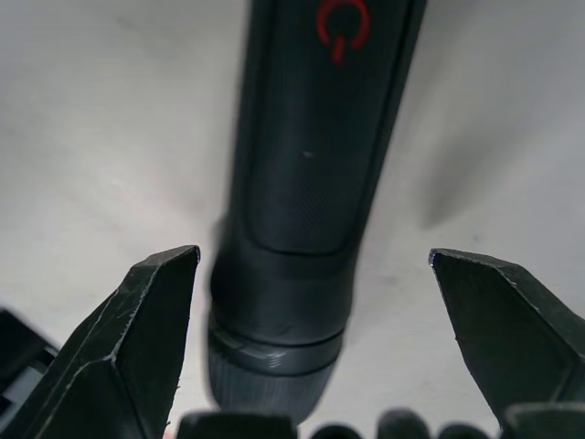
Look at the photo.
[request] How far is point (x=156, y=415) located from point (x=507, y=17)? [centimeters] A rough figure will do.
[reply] Close to 11 cm.
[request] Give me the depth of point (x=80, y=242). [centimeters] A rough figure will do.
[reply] It's roughly 11 cm from the lens.
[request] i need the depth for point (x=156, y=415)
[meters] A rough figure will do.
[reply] It's roughly 0.07 m from the lens.
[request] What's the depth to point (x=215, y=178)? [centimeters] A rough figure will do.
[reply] Point (x=215, y=178) sits about 10 cm away.
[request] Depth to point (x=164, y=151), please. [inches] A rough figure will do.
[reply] Its depth is about 4 in.
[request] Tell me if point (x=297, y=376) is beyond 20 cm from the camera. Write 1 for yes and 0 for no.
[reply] 0
